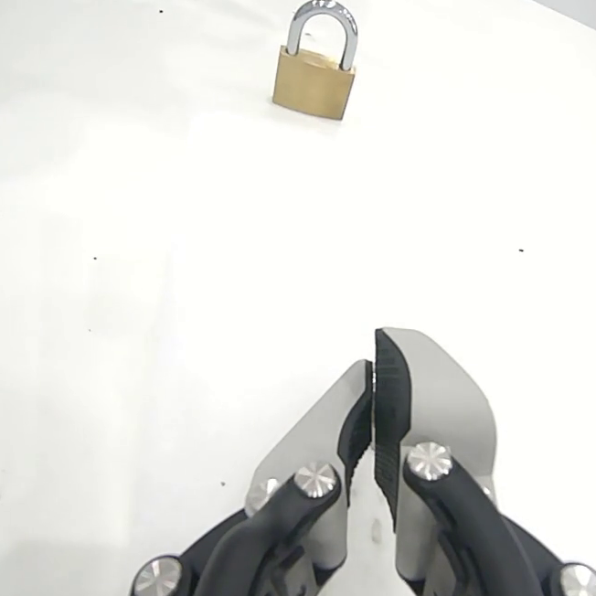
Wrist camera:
the squat brass padlock at (315, 71) width across (millimeters) ... 44
depth of the smooth white worktop at (36, 262) (millimeters) ... 185
sensor-to-squat brass padlock at (315, 71) distance (millimeters) ... 251
